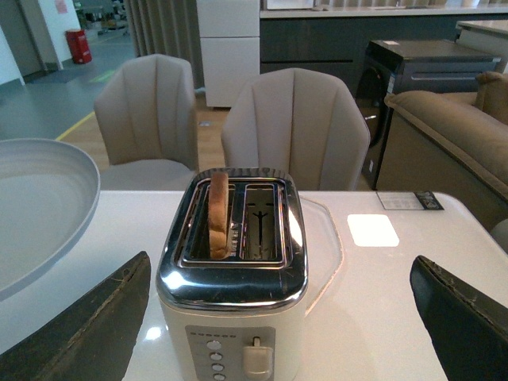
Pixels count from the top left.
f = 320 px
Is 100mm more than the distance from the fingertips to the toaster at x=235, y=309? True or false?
false
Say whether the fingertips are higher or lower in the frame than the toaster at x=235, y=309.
In the frame, the fingertips appear higher than the toaster at x=235, y=309.
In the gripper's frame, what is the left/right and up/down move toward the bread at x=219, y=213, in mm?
Go 44mm to the left and 112mm down.
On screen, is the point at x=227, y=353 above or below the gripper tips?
The point at x=227, y=353 appears below the gripper tips in the image.
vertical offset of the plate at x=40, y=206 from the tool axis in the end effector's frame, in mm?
Go 88mm down.
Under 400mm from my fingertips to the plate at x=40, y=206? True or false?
true
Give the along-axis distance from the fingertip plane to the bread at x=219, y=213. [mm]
Close to 199mm.
